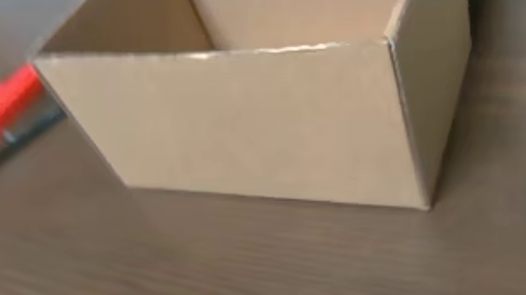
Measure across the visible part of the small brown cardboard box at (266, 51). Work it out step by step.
Actual size ≈ 22.7 cm
Opposite edges: (41, 51), (467, 51)
Size in pixels = 467 − 41 = 426 px
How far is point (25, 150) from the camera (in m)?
0.412
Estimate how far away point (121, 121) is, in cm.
29.1
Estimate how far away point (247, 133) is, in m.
0.269
